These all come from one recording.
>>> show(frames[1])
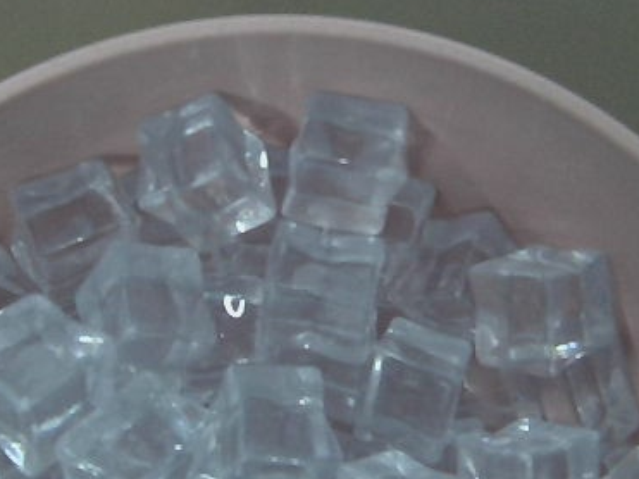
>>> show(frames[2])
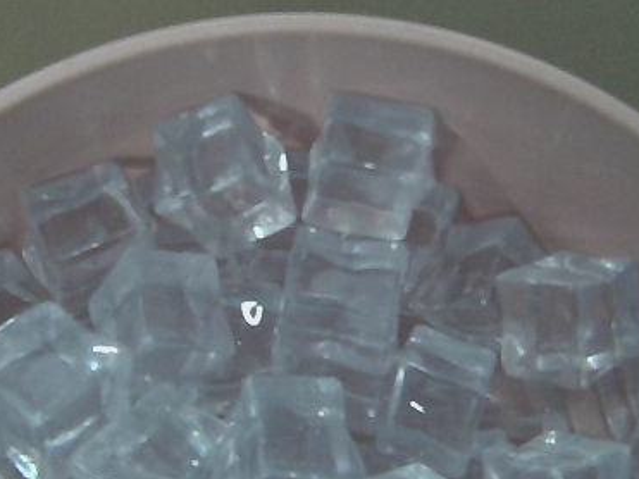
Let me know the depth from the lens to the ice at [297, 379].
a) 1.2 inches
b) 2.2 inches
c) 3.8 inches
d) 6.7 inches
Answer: d
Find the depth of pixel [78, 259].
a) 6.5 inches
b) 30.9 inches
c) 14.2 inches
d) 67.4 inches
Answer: a
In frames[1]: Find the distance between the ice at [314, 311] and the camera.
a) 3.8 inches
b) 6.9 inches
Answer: b
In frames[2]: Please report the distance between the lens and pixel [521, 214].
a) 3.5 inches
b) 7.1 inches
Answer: b
